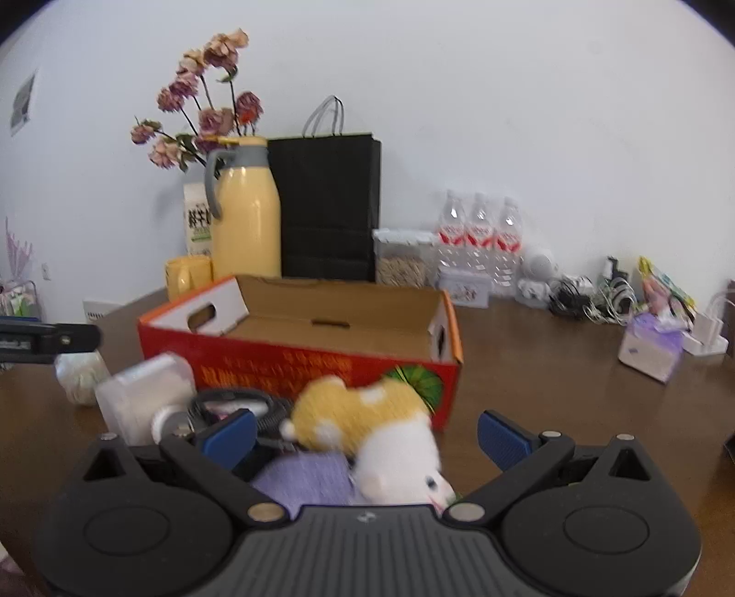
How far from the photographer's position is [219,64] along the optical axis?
430 mm

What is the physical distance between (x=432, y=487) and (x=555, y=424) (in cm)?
19.3

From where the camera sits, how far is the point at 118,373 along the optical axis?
34.2 cm

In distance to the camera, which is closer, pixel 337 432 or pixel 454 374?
pixel 337 432

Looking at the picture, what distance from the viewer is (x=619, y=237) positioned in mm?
644

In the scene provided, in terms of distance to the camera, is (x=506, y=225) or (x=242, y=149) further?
(x=506, y=225)

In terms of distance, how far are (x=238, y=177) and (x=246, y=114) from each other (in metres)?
0.130

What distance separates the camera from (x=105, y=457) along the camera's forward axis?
0.066 metres

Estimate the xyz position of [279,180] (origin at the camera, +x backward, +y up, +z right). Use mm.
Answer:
(-673, 328, -194)

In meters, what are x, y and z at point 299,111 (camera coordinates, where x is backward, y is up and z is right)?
(-0.695, 0.534, -0.167)

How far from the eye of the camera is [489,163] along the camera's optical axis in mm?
663

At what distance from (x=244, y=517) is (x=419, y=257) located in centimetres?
63.0

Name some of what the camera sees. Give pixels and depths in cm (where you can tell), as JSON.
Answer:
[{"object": "jar", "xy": [399, 256], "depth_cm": 65.5}, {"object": "black cable", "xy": [239, 397]}, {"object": "purple tissue pack", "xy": [652, 346], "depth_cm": 38.6}, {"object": "purple cloth", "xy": [308, 478], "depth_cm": 21.1}]

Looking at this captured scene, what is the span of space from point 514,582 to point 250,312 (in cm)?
54.4

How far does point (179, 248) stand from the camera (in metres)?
0.893

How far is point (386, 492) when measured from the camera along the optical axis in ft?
0.577

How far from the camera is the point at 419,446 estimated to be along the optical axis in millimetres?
206

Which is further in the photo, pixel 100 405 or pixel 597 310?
pixel 597 310
